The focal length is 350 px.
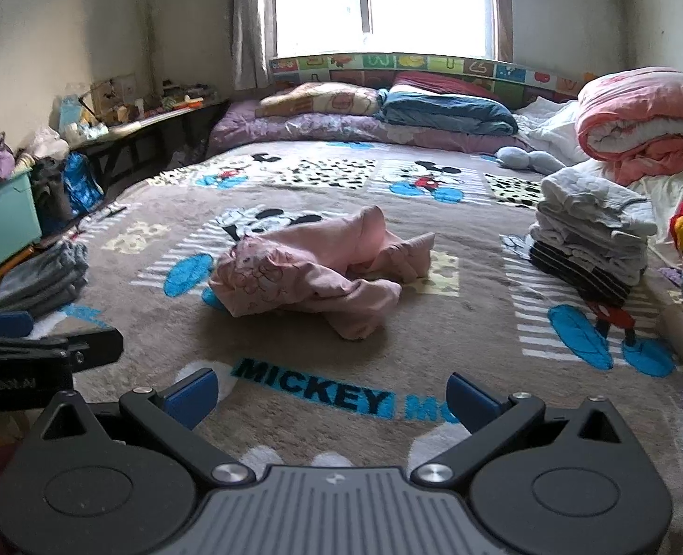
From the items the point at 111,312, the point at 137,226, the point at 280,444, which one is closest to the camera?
the point at 280,444

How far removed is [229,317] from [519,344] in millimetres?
366

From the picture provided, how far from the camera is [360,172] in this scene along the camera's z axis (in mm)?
982

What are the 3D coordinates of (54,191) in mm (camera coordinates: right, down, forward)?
(-1130, -354, 1003)

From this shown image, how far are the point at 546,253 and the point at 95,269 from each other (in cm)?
82.7

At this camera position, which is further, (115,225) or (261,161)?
(261,161)

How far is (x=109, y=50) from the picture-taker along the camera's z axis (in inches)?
56.98

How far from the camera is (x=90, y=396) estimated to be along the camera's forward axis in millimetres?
315

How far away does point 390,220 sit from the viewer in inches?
26.35

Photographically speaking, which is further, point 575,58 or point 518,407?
point 575,58

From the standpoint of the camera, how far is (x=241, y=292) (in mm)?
371

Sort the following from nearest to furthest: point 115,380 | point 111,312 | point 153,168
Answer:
1. point 115,380
2. point 111,312
3. point 153,168

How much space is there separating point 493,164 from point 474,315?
0.860 m

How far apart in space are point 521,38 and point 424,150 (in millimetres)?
975

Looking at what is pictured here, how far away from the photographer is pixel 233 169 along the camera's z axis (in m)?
1.071

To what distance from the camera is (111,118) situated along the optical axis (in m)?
1.534

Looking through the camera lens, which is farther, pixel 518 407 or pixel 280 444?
pixel 280 444

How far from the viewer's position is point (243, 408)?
32.0 cm

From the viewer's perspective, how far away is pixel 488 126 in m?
1.209

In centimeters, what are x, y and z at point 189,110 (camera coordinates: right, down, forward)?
(-80.3, -89.9, 158.6)

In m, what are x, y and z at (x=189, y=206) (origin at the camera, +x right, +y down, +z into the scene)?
(-0.375, -0.178, 0.798)

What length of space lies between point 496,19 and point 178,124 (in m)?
2.026

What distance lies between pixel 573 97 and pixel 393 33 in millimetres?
1014
